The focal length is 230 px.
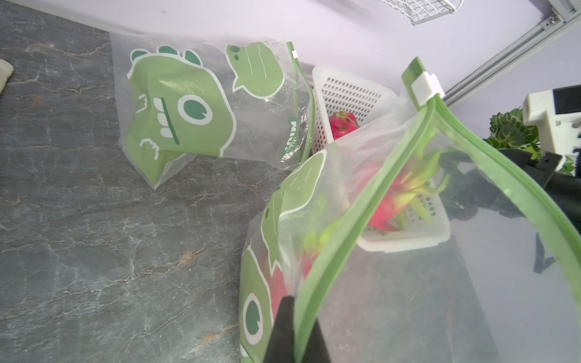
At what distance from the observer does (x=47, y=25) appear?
34.8 cm

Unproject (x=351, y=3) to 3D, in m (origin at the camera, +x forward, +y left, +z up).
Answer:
(0.454, -0.121, 0.332)

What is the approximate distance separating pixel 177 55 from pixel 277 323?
1.101 feet

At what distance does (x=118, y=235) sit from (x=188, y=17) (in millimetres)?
383

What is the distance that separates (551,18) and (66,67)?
976mm

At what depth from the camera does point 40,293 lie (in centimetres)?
24.4

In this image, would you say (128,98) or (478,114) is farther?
(478,114)

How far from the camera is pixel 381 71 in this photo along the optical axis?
0.618 meters

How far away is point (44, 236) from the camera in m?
0.261

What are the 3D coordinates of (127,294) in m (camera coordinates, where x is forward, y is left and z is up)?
(0.276, 0.196, -0.127)

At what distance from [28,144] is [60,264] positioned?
15.0cm

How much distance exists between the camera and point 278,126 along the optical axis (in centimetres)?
39.8

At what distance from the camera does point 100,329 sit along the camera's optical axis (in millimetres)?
254

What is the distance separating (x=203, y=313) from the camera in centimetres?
30.5

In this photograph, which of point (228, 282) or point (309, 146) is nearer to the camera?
point (228, 282)

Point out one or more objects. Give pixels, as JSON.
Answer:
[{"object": "white slider", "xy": [425, 88]}, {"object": "zip-top bag", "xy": [402, 296]}]

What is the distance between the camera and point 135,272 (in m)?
0.287

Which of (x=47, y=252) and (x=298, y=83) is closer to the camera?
(x=47, y=252)
